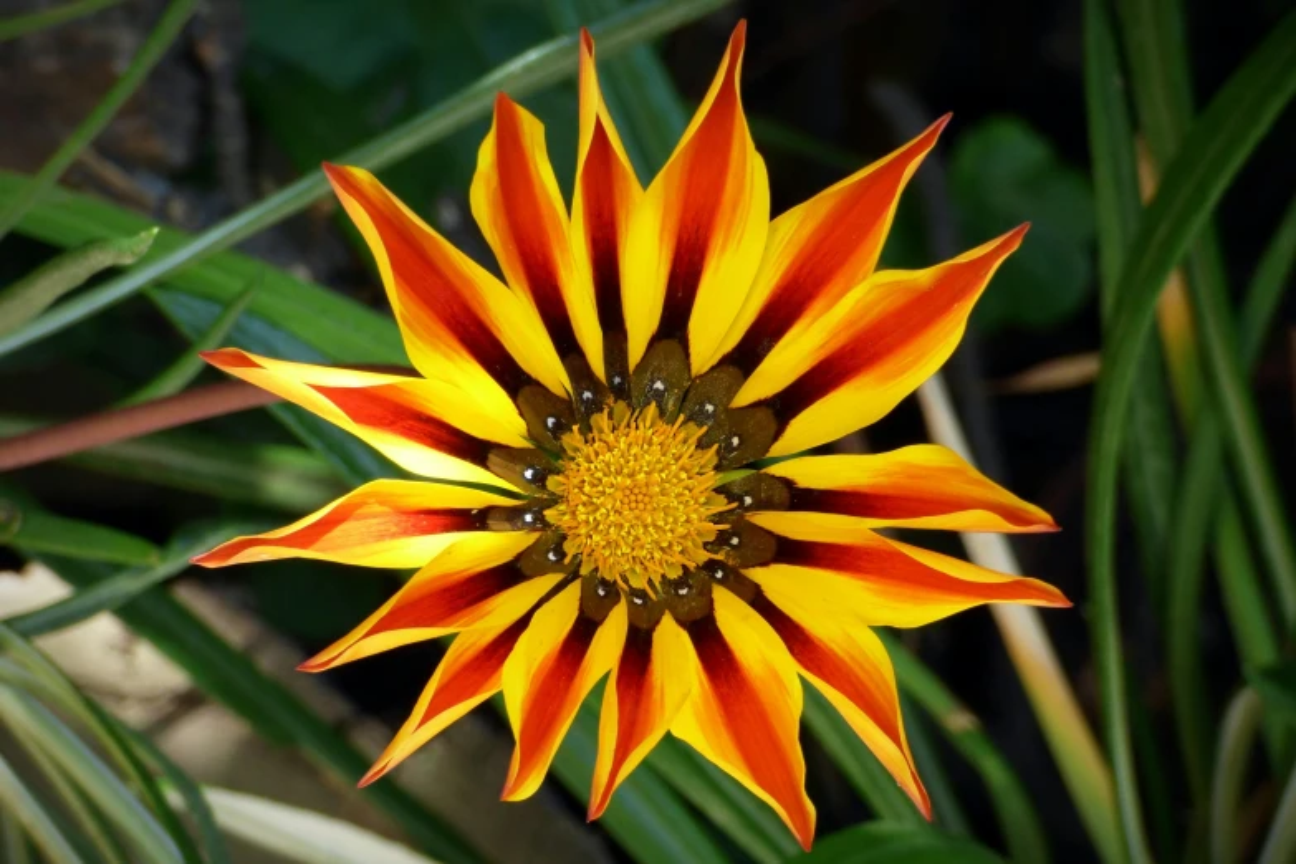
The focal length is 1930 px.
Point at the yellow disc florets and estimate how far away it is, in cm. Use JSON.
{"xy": [636, 497], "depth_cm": 19.6}
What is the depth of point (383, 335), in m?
0.214
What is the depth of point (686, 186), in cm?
17.4
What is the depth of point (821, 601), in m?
0.184
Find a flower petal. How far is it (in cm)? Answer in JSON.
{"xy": [601, 199], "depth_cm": 17.5}
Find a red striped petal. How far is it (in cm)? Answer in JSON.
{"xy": [697, 225], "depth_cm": 17.7}
